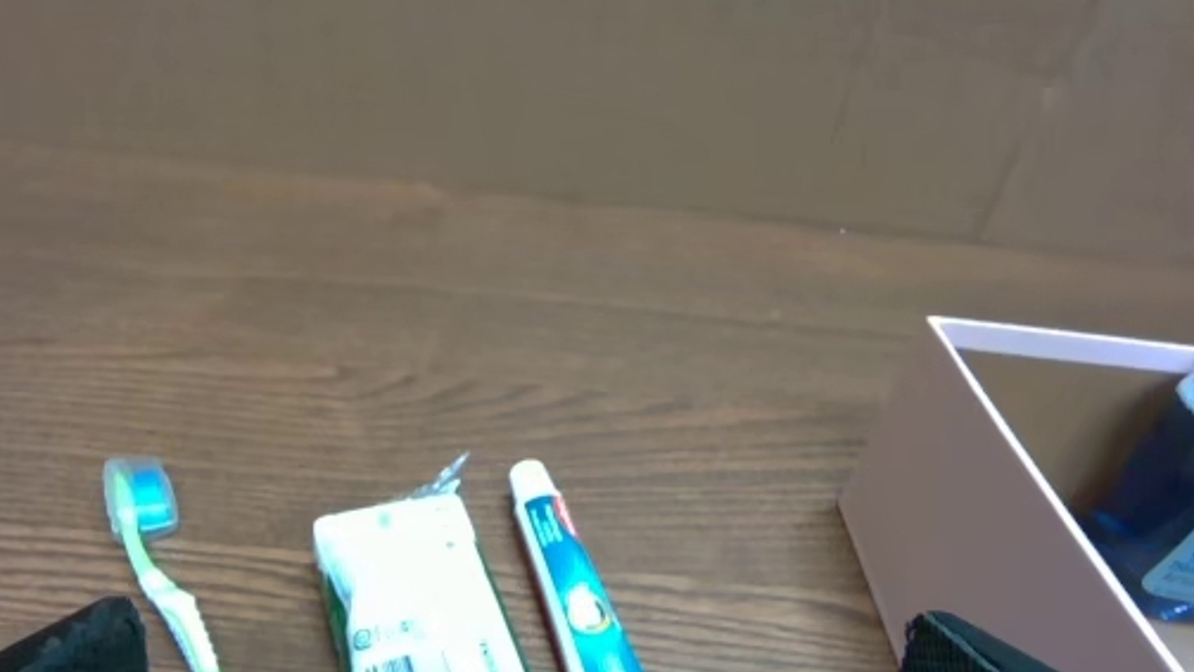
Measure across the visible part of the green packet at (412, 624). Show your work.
Actual size: about 5.4 cm
Edge pixels: (336, 642), (502, 604)
Size in the image = sqrt((502 - 336)^2 + (642 - 604)^2) = 170 px
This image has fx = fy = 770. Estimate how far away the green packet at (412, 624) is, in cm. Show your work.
Distance = focal length * actual size / size in the image = 770 * 5.4 / 170 = 24.5 cm
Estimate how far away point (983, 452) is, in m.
0.247
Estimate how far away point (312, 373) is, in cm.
39.1
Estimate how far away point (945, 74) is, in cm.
54.6
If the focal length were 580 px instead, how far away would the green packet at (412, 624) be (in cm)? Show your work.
Distance = focal length * actual size / size in the image = 580 * 5.4 / 170 = 18.4 cm
